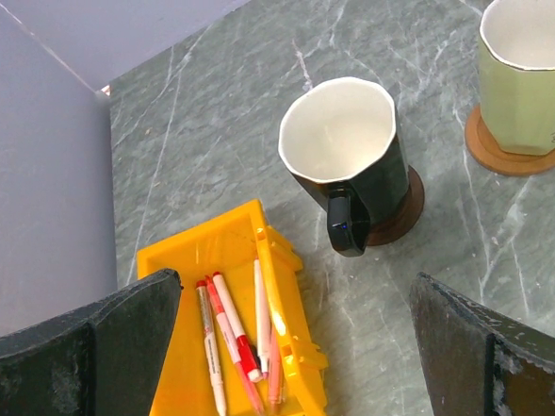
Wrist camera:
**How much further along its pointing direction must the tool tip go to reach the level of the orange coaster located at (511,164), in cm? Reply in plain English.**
Roughly 17.4 cm ahead of the tips.

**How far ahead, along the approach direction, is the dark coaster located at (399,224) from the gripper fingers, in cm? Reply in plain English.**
About 14.1 cm along the axis.

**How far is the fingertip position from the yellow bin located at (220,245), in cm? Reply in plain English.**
It's 21.9 cm.

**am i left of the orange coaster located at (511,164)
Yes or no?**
Yes.

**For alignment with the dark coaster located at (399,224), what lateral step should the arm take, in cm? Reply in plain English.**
It comes to 8.2 cm right.

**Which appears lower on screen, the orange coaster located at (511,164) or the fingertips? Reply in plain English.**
In the photo, the fingertips appear lower than the orange coaster located at (511,164).

